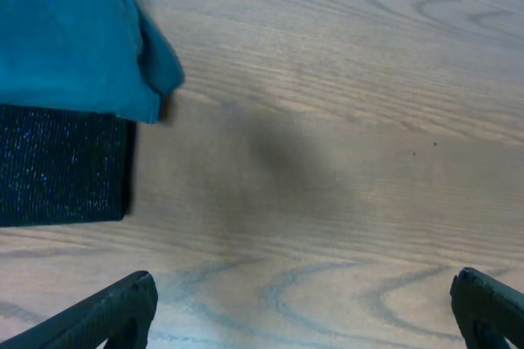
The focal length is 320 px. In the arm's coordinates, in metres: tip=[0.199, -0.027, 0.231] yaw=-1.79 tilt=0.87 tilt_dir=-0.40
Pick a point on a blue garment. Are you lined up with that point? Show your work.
Blue garment: pixel (83, 57)
Spot straight below the gripper: (251, 300)
Offset right in the image ≈ -0.162 m
Offset up in the image ≈ 0.188 m
Image right, in the arm's axes = (cos(yaw), sin(yaw)) = (cos(-1.79), sin(-1.79)) = (-0.217, -0.976)
Image up, in the arm's axes = (-sin(yaw), cos(yaw)) = (0.976, -0.217)
Move = offset right × image right + offset up × image up = -0.162 × (-0.217, -0.976) + 0.188 × (0.976, -0.217) = (0.219, 0.117) m
Target = tip + move = (0.199, -0.027) + (0.219, 0.117) = (0.418, 0.090) m
Length of the move = √(0.219² + 0.117²) = 0.248 m
Lined up (within 0.02 m)? 0.248 ≥ 0.02, so no
